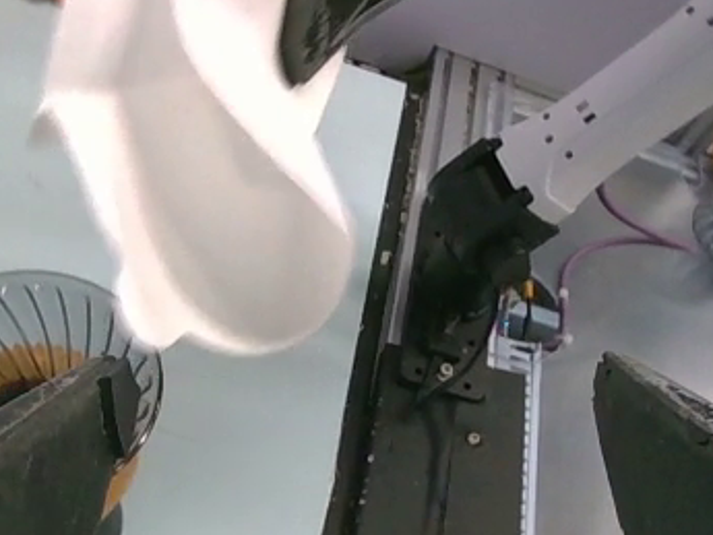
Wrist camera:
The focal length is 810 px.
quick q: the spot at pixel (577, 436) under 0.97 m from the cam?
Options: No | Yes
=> Yes
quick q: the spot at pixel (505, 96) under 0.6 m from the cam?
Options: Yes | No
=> No
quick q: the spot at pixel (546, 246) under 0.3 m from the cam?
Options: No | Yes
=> No
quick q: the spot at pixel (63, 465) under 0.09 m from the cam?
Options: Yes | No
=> No
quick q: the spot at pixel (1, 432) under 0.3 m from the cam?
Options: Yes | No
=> Yes
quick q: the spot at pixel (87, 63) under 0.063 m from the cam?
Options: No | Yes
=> No
